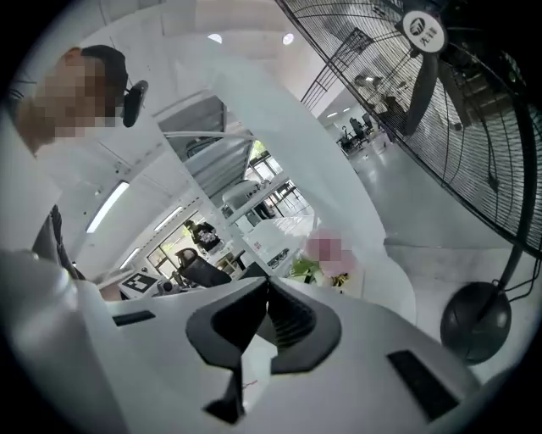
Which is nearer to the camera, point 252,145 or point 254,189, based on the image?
point 252,145

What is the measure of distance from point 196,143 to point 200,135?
0.181 metres

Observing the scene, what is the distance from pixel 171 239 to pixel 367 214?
580.0 cm

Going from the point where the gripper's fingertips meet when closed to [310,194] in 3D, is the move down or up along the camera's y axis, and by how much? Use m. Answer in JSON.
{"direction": "up", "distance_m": 0.157}

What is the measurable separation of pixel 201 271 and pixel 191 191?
3.655 m

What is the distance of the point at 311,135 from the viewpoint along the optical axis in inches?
21.69

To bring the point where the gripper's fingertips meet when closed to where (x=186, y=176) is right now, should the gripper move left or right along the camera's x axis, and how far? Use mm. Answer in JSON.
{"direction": "left", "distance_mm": 435}

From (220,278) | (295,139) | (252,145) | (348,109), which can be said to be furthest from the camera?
(348,109)

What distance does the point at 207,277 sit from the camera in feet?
3.539

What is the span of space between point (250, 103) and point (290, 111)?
209mm

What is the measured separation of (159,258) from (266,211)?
4.706m

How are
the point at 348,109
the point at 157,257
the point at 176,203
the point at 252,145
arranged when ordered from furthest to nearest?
the point at 348,109 > the point at 157,257 > the point at 176,203 > the point at 252,145

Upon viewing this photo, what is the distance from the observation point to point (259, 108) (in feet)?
1.687

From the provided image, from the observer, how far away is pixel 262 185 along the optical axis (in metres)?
1.287

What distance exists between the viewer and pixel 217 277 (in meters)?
1.179

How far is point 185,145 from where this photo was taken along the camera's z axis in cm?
95.7

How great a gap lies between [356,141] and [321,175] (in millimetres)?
5460

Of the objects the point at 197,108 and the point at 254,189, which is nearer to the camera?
the point at 197,108

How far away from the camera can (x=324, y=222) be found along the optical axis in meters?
0.729

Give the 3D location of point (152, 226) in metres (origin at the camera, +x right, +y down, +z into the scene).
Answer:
(-3.687, 0.408, 3.138)

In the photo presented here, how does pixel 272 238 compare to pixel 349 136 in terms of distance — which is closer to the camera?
pixel 272 238

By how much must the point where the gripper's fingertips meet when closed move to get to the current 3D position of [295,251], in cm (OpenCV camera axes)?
(16.0, 18.6, 67.8)

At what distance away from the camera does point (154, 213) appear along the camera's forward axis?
121.84 inches

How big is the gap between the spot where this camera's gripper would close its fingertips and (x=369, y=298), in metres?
0.300

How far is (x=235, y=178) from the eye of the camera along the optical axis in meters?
1.584

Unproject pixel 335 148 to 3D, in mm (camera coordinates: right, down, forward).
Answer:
(339, -340, 586)

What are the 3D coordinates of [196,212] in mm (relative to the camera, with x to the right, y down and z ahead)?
(-2918, -52, 4559)
